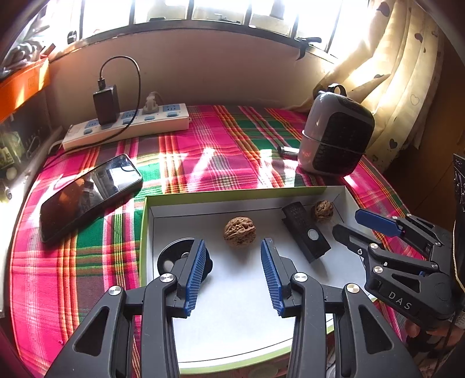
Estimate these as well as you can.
* **the wrinkly brown walnut @ (x=239, y=230) real width:** 1.1 inches.
* **depth at the dark phone @ (x=78, y=203):** 6.1 inches.
